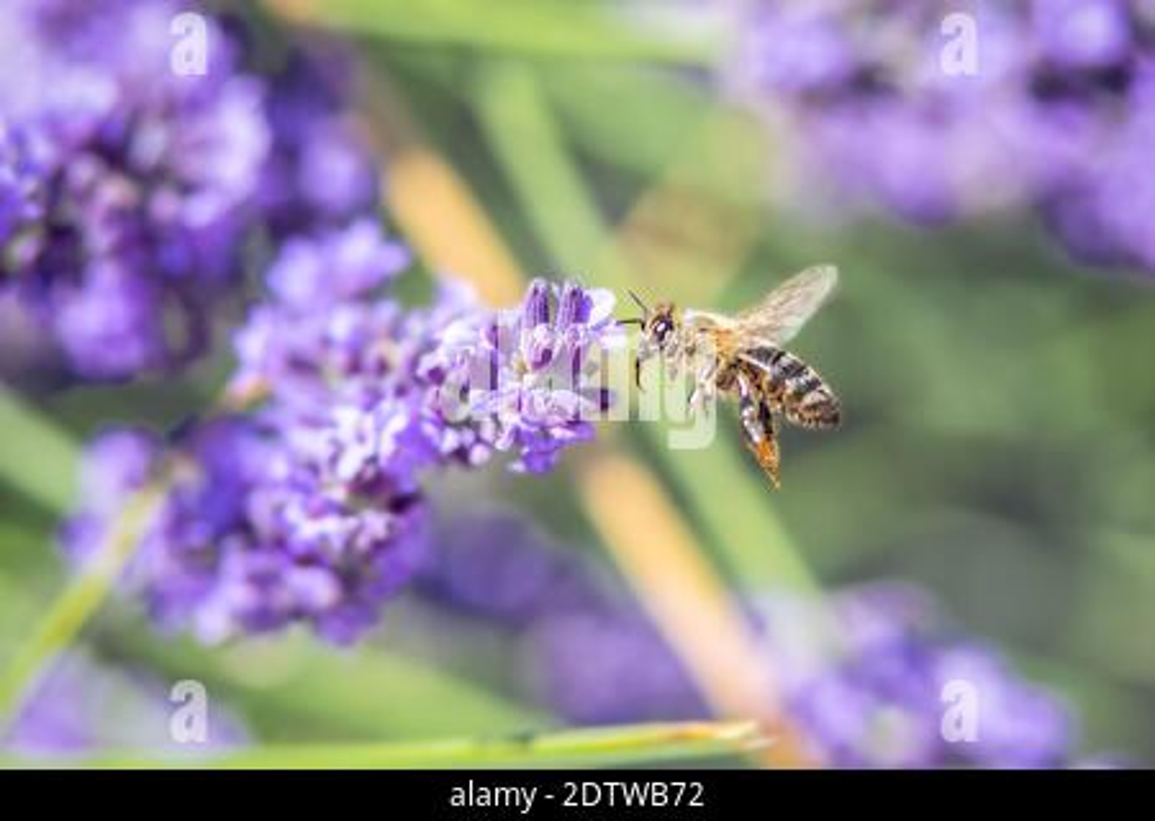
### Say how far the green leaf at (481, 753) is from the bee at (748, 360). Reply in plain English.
About 1.1 in, straight-line.

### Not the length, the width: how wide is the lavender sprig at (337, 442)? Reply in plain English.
The lavender sprig at (337, 442): about 0.7 in.

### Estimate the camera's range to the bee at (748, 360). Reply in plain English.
I'd estimate 6.1 in.

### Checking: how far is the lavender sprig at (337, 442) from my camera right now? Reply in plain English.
About 5.7 in.

